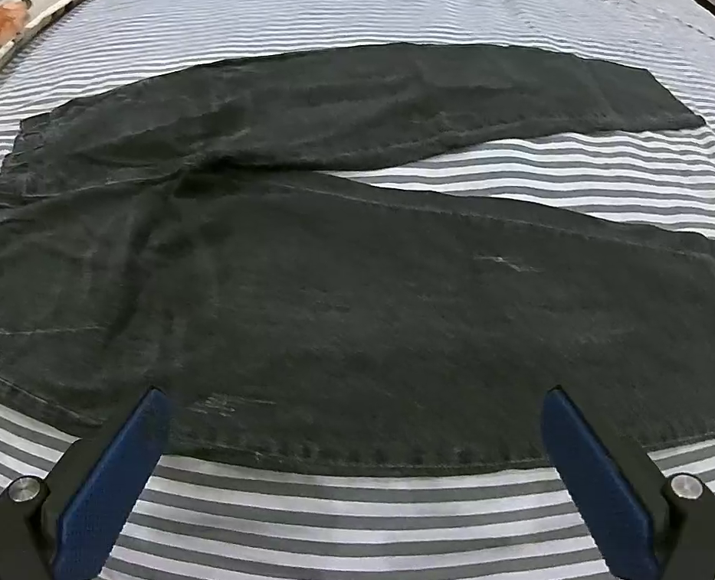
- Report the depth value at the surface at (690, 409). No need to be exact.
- 10 in
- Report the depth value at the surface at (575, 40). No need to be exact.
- 21 in
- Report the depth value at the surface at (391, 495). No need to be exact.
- 10 in
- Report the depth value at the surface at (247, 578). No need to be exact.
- 9 in
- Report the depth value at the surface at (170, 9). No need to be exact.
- 26 in
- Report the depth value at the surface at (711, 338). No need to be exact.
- 11 in
